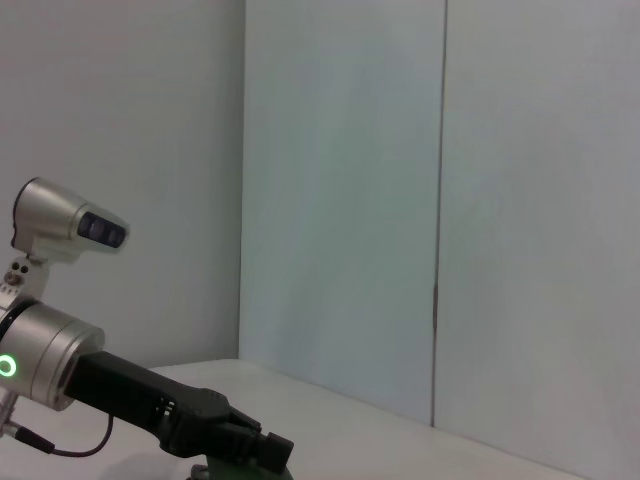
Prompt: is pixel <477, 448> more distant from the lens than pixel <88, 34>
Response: no

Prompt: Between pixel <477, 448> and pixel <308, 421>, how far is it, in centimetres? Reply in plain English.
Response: A string stretched from pixel <308, 421> to pixel <477, 448> would measure 18 centimetres.

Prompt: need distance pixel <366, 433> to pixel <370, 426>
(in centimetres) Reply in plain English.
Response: Between pixel <366, 433> and pixel <370, 426>, the distance is 2 centimetres.

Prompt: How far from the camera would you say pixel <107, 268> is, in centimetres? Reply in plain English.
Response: Pixel <107, 268> is at a depth of 85 centimetres.

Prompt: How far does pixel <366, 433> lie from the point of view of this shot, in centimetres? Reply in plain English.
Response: The distance from the camera to pixel <366, 433> is 65 centimetres.

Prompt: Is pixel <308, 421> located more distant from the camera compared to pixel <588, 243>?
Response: yes

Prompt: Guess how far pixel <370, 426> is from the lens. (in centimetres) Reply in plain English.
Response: Pixel <370, 426> is at a depth of 67 centimetres.

